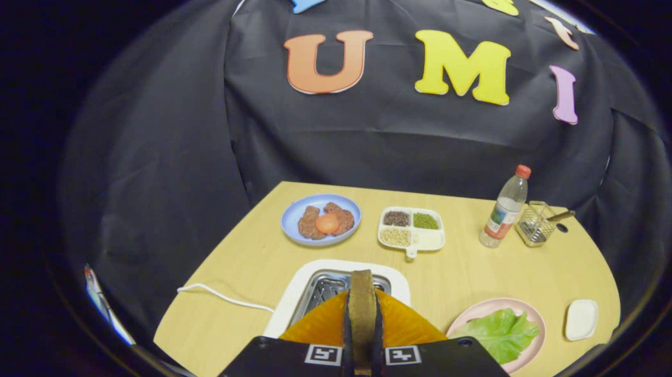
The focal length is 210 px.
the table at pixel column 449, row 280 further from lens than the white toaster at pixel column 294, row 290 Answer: Yep.
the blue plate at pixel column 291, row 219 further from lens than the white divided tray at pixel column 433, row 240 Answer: Yep.
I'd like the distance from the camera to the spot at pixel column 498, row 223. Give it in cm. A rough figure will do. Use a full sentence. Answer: The distance from the camera to the spot at pixel column 498, row 223 is 36cm.
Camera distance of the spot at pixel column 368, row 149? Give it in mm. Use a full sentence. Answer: From the viewpoint of this photo, the spot at pixel column 368, row 149 is 705mm away.
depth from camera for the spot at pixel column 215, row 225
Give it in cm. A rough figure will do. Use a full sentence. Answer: The spot at pixel column 215, row 225 appears at a camera distance of 67cm.
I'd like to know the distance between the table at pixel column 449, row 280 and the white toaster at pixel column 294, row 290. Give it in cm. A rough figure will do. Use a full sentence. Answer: The segment joining the table at pixel column 449, row 280 and the white toaster at pixel column 294, row 290 has a length of 30cm.
